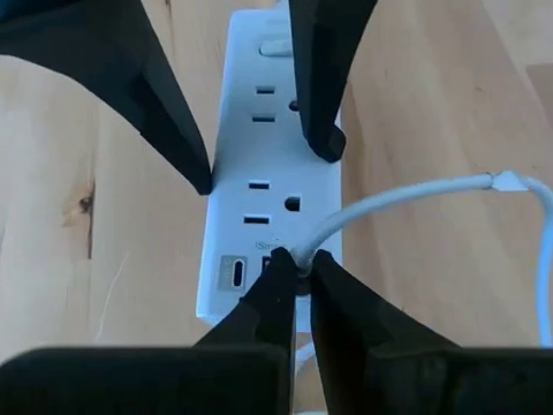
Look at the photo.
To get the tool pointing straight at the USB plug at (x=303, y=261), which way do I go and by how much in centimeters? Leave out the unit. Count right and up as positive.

(-0.1, 0.7)

